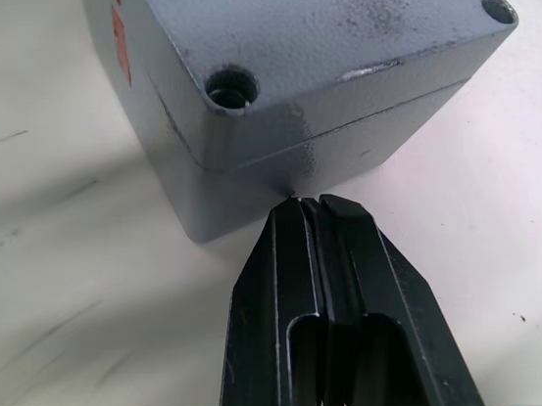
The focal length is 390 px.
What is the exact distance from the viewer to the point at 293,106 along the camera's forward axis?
0.059 metres

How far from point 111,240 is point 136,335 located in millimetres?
24

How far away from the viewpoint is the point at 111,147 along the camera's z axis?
107 millimetres

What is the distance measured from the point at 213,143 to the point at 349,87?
0.077ft

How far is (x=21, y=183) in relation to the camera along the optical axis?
0.098 m

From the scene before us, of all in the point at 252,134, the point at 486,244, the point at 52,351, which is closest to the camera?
the point at 252,134

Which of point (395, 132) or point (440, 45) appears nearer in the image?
point (440, 45)

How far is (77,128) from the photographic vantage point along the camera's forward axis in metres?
0.107

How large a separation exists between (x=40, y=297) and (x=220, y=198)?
0.052 m

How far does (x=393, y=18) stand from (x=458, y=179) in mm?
76

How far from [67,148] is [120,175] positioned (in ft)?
0.054

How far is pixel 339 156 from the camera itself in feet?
0.269

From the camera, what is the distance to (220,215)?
0.084m

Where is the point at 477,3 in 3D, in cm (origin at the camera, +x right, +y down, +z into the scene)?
(4.0, -3.9, 7.4)

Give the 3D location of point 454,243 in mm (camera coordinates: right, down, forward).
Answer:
(54, 12, 115)

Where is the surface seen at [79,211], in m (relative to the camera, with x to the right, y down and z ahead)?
(-0.049, 0.002, 0.099)

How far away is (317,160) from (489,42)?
40mm

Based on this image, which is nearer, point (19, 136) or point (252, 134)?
point (252, 134)

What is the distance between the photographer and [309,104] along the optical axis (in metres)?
0.061

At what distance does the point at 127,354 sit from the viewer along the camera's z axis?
8.9 centimetres

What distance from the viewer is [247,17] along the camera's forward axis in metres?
0.060

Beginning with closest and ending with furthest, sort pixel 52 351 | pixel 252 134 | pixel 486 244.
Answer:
1. pixel 252 134
2. pixel 52 351
3. pixel 486 244

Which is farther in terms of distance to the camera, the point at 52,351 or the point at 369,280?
the point at 52,351
